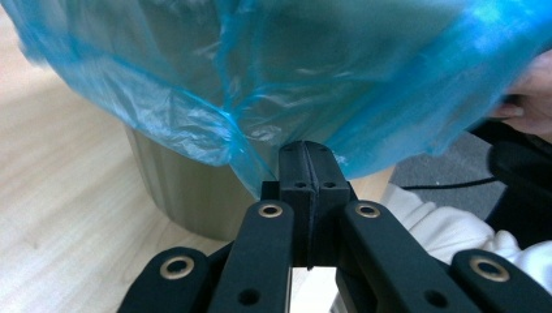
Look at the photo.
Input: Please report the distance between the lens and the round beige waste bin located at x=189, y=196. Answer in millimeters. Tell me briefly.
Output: Somewhere near 183mm.
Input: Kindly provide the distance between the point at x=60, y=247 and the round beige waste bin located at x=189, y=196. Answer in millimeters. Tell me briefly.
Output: 96mm or so.
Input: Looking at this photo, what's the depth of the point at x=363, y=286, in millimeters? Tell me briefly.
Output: Around 70mm.
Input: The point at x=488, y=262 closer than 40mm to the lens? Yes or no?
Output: no
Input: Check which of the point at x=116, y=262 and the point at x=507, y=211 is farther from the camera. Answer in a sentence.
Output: The point at x=507, y=211 sits farther back.
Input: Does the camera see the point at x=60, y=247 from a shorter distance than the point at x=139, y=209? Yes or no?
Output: yes
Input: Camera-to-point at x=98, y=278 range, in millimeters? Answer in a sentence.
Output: That's 183mm.
